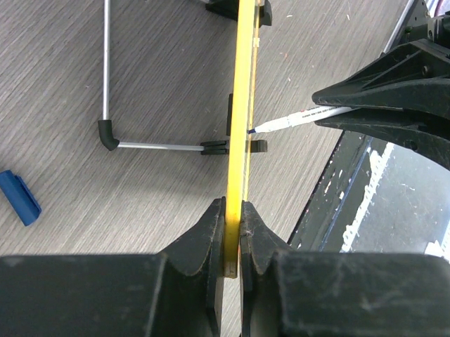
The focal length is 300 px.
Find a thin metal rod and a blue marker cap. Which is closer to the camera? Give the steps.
Thin metal rod: pixel (135, 145), depth ≈ 27.1 cm
Blue marker cap: pixel (21, 198), depth ≈ 21.9 cm
Comparison: 21.9 < 27.1
Closer: blue marker cap
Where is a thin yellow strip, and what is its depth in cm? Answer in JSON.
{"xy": [247, 13], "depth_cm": 11.2}
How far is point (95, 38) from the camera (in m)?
0.247
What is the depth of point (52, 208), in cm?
23.8
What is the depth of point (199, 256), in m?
0.080
